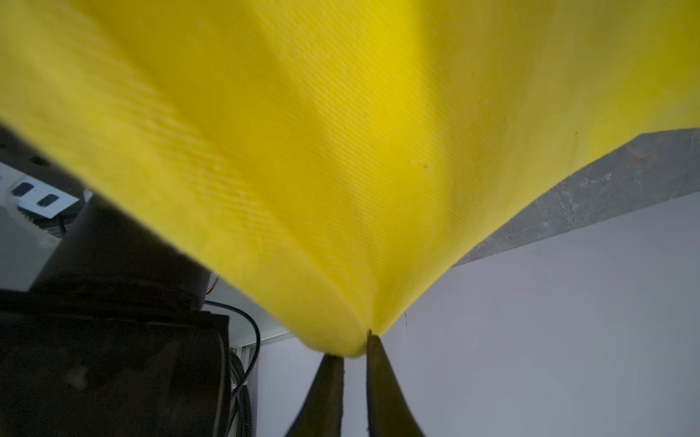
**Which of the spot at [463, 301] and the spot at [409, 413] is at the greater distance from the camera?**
The spot at [463, 301]

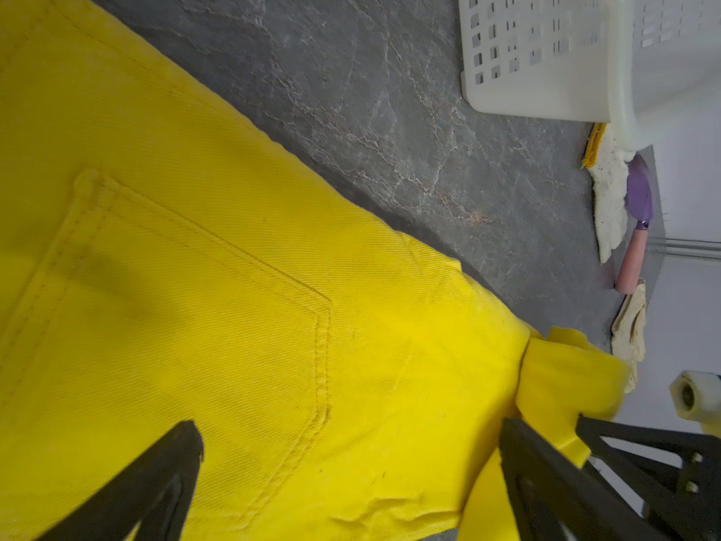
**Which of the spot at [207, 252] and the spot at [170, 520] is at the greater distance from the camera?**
The spot at [207, 252]

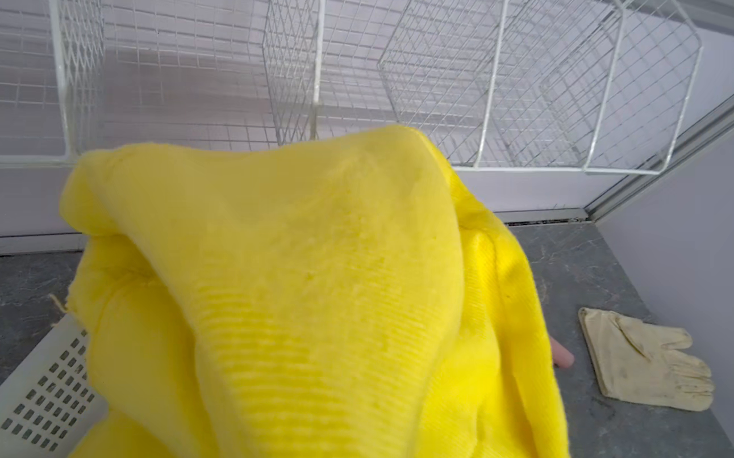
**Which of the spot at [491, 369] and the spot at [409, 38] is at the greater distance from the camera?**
The spot at [409, 38]

